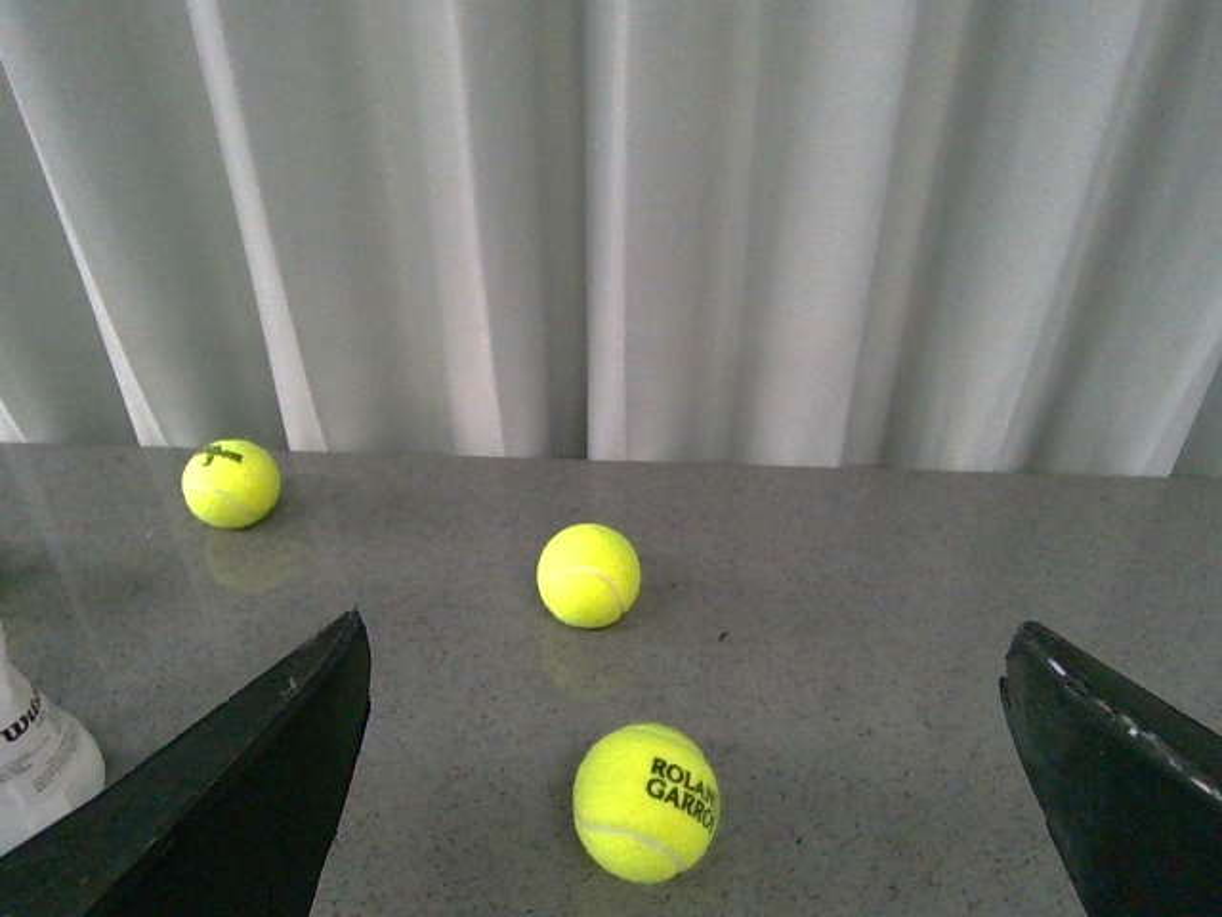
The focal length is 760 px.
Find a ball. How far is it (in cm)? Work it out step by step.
Location: (646, 801)
Opposite edges: (571, 804), (720, 804)
Span in the image = 720 - 571 = 149 px
True span ~ 6.7 cm
Distance = focal length * true span / span in the image = 760 * 6.7 / 149 = 34.2 cm
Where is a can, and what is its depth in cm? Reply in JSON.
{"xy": [27, 749], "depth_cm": 35.1}
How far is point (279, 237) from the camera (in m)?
0.593
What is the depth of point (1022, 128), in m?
0.558
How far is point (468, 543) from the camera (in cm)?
59.0
